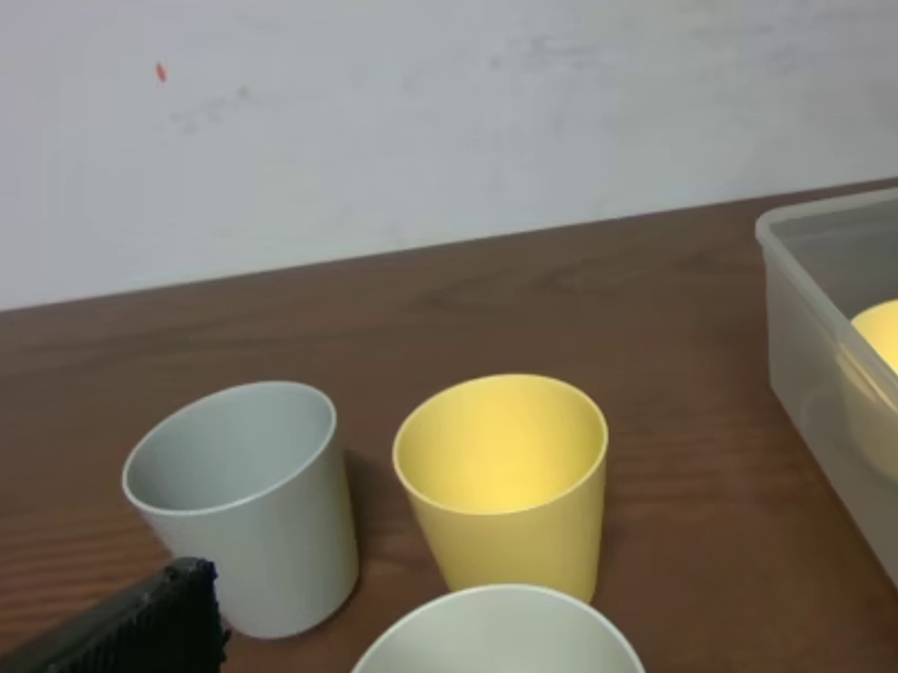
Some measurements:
### If you read the image row by row starting at the top edge, which of the yellow cup at x=498, y=449 or the pale round plastic cup at x=504, y=660 comes up first?
The yellow cup

### Suppose the image is rotated 180 degrees. Which of the pale round plastic cup at x=504, y=660 or the yellow cup at x=498, y=449 would end up nearer the top edge?
The pale round plastic cup

